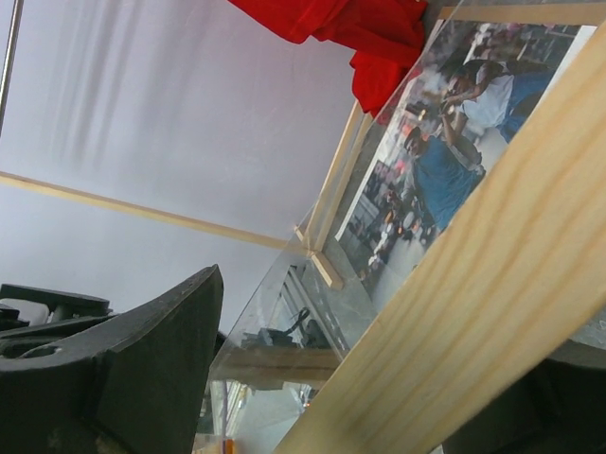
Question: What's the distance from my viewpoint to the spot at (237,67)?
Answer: Roughly 77.4 centimeters from the viewpoint.

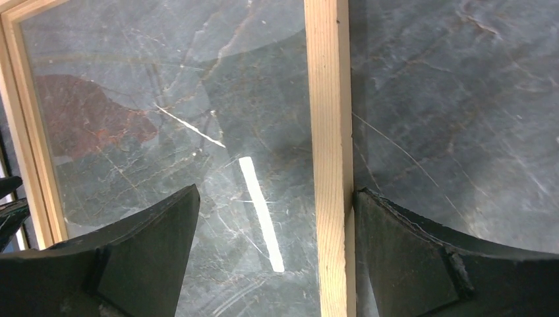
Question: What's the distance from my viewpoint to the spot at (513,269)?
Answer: Roughly 4.8 centimeters from the viewpoint.

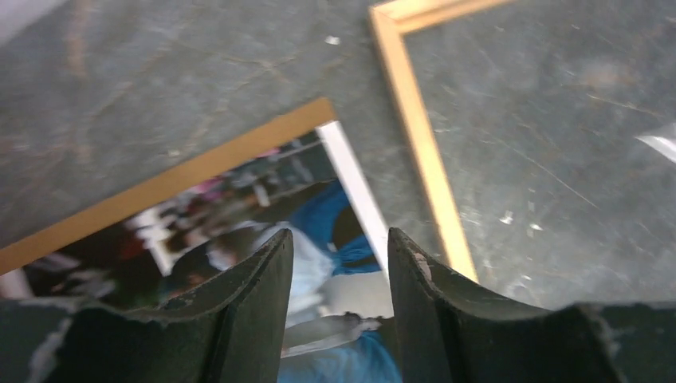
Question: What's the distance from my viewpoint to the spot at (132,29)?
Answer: Roughly 27.6 centimeters from the viewpoint.

